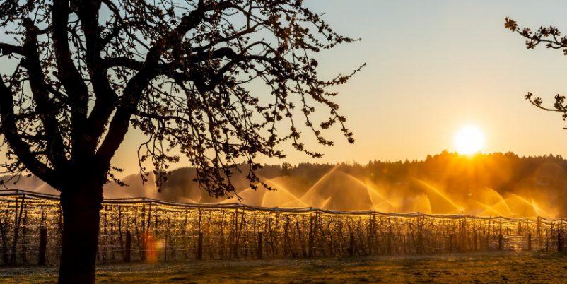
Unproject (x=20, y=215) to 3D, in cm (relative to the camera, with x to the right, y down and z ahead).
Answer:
(-1186, 334, 3155)

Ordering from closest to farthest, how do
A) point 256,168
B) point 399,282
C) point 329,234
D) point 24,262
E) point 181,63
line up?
point 181,63 < point 256,168 < point 399,282 < point 24,262 < point 329,234

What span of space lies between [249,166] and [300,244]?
100 ft

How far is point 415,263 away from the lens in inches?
1421

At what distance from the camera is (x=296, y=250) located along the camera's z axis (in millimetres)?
42688

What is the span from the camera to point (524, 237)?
65250mm

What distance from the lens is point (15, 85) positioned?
13547 mm

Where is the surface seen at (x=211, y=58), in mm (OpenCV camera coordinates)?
(-1321, -1528, 12734)

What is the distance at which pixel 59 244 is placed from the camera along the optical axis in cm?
3347

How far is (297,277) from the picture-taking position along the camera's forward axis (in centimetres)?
2497

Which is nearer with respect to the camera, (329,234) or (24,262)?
(24,262)

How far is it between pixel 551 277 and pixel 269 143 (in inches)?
689

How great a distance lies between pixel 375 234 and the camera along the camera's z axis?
48.4 m

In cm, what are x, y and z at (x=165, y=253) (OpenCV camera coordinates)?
(-626, 592, 3691)

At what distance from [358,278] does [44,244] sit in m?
14.5

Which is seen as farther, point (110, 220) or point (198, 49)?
point (110, 220)

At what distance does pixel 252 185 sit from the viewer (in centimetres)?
1354

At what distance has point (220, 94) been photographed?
1323 cm

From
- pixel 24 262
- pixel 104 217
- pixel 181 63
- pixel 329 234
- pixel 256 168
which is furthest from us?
pixel 329 234

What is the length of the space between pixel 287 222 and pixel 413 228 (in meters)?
15.2

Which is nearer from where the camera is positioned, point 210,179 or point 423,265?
point 210,179

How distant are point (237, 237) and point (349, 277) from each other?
15.4 m

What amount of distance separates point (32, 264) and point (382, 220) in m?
28.1
